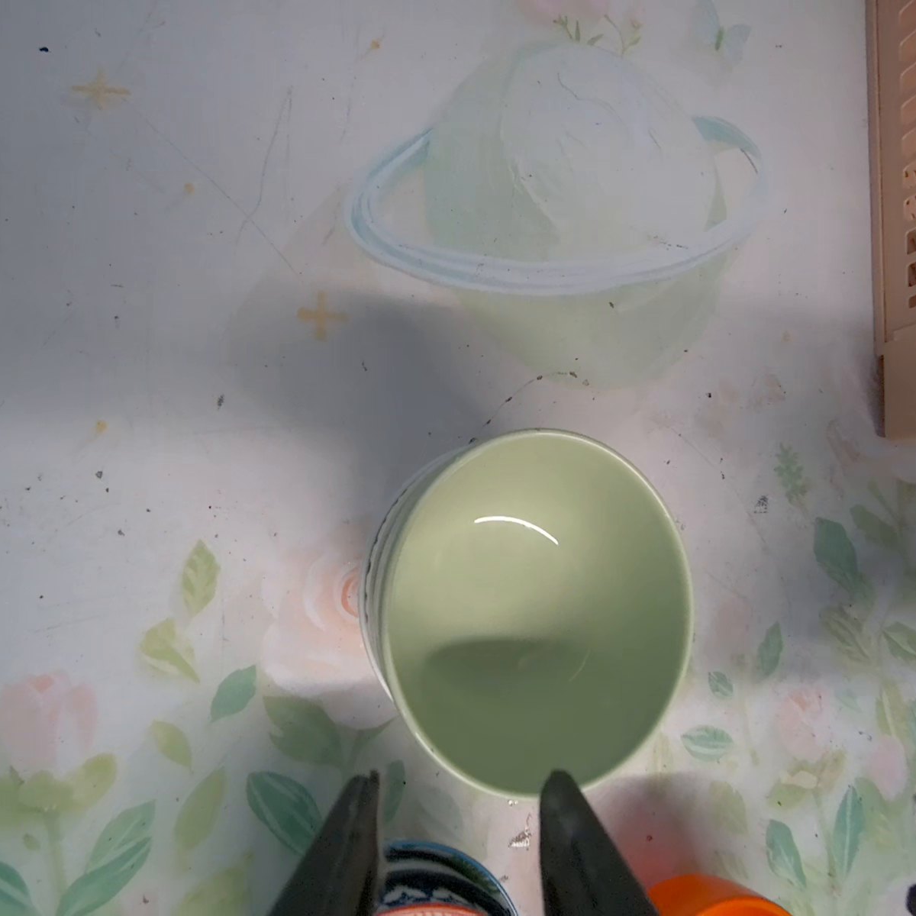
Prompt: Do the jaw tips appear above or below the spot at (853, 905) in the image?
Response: above

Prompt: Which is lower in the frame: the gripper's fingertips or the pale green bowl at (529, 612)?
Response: the gripper's fingertips

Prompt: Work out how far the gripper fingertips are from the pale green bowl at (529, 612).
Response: 177 millimeters

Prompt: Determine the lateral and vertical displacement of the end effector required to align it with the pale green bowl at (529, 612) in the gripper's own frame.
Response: right by 36 millimeters; down by 87 millimeters

